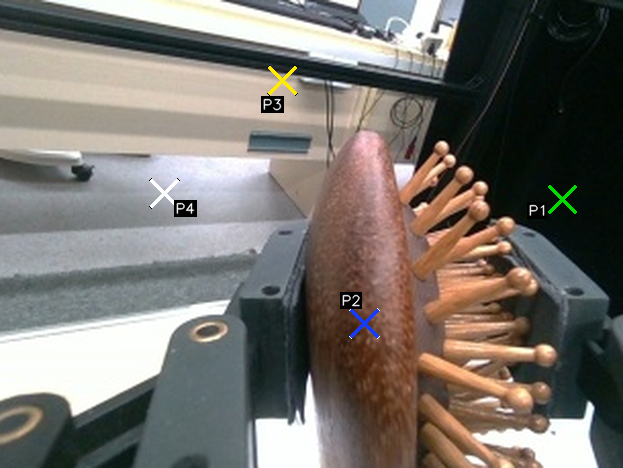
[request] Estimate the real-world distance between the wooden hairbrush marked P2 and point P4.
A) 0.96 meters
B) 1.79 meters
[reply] B
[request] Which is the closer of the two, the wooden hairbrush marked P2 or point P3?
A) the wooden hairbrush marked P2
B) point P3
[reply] A
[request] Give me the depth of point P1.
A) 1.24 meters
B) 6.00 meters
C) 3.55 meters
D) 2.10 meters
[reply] A
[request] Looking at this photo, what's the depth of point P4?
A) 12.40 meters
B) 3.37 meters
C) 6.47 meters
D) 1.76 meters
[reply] D
